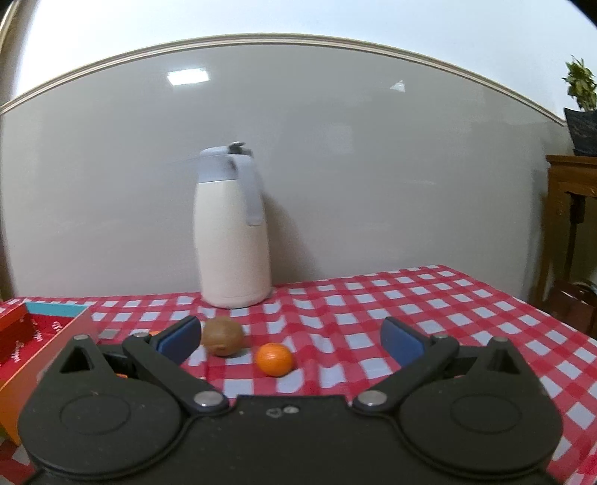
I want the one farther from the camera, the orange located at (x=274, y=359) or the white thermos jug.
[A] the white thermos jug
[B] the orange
[A] the white thermos jug
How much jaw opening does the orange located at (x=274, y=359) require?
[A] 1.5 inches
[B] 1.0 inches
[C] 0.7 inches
[A] 1.5 inches
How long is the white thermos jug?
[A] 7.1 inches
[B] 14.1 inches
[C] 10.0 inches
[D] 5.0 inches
[C] 10.0 inches
